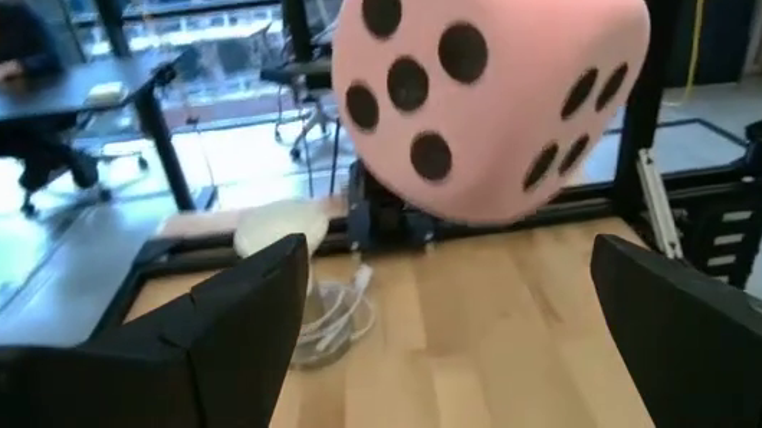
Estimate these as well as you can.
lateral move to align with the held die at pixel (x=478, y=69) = 1.4 cm right.
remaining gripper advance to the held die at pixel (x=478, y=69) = 5.3 cm.
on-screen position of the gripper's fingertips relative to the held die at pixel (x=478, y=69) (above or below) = Below.
